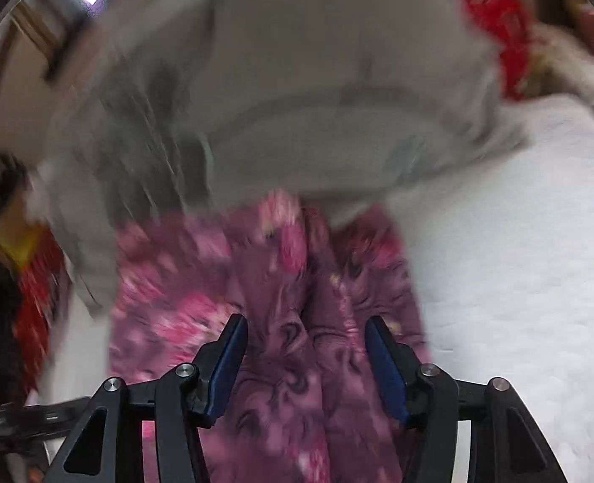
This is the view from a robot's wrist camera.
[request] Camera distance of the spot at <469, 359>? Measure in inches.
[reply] Around 3.8 in.
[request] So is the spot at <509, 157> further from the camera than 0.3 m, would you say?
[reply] No
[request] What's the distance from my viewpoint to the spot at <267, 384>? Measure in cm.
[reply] It's 10.0 cm away.
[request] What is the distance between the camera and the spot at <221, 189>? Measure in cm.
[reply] Approximately 18.0 cm.
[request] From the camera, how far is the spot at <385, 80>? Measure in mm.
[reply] Its depth is about 122 mm.
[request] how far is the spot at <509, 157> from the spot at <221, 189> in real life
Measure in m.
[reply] Approximately 0.219 m.
